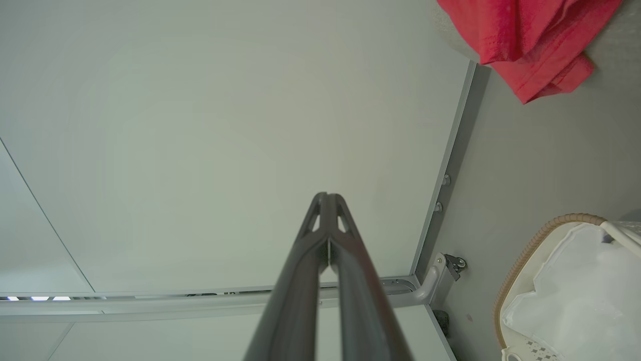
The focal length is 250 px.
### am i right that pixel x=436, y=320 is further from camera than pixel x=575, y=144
yes

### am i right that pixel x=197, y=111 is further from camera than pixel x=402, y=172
no

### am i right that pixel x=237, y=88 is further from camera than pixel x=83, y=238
no

